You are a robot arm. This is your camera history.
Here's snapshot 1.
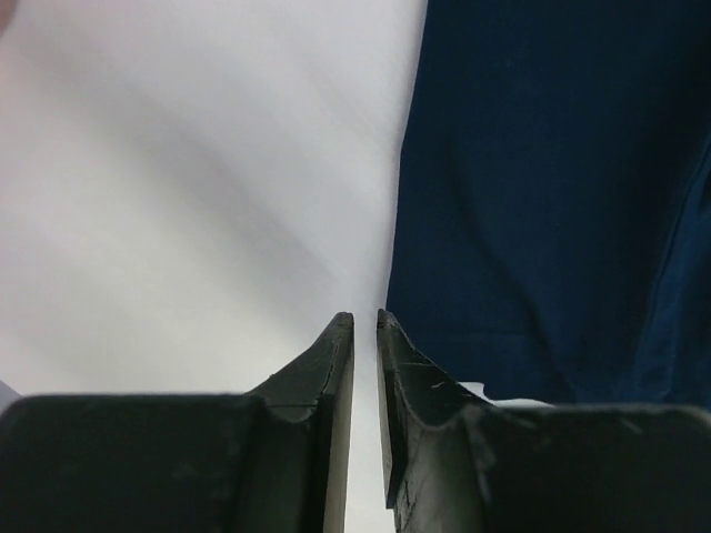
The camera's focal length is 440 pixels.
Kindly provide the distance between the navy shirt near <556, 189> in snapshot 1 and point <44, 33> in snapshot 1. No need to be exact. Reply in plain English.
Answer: Between the navy shirt near <556, 189> in snapshot 1 and point <44, 33> in snapshot 1, the distance is 24 cm.
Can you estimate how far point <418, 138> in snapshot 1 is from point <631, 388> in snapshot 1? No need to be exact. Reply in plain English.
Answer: The segment joining point <631, 388> in snapshot 1 and point <418, 138> in snapshot 1 has a length of 17 cm.
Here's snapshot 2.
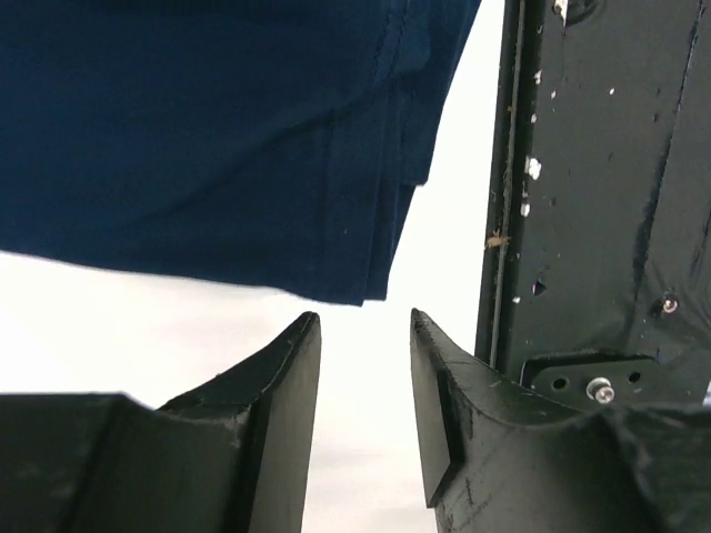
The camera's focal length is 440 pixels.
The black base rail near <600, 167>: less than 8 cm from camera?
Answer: No
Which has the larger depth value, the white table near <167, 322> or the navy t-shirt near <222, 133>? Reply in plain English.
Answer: Measured from the camera, the farther of the white table near <167, 322> and the navy t-shirt near <222, 133> is the white table.
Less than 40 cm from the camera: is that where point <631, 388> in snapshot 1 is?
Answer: Yes
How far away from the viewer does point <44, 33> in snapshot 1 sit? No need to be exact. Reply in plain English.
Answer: From where the picture was taken, point <44, 33> in snapshot 1 is about 19 cm away.
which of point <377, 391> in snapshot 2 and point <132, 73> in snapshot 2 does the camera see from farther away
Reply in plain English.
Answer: As for point <377, 391> in snapshot 2 and point <132, 73> in snapshot 2, the farther away is point <377, 391> in snapshot 2.
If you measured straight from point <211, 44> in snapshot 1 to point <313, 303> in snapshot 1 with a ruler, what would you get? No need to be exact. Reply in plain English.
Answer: A string stretched from point <211, 44> in snapshot 1 to point <313, 303> in snapshot 1 would measure 13 cm.
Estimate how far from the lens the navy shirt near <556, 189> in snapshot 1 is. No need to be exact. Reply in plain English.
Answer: The distance from the camera to the navy shirt near <556, 189> in snapshot 1 is 19 cm.
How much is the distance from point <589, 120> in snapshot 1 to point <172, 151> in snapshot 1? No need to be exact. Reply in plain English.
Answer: The segment joining point <589, 120> in snapshot 1 and point <172, 151> in snapshot 1 has a length of 19 cm.
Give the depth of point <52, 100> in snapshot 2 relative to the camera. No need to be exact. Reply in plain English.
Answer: The range from the camera to point <52, 100> in snapshot 2 is 16 cm.
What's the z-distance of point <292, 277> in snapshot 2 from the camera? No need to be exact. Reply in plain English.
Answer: The range from the camera to point <292, 277> in snapshot 2 is 19 cm.
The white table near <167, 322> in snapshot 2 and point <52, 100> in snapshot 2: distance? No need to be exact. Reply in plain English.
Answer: The distance from the white table near <167, 322> in snapshot 2 to point <52, 100> in snapshot 2 is 10 cm.
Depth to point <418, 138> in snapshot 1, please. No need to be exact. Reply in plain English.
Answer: Seen from the camera, point <418, 138> in snapshot 1 lies at a depth of 19 cm.
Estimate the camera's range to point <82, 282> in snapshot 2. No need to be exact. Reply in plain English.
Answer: Seen from the camera, point <82, 282> in snapshot 2 lies at a depth of 19 cm.
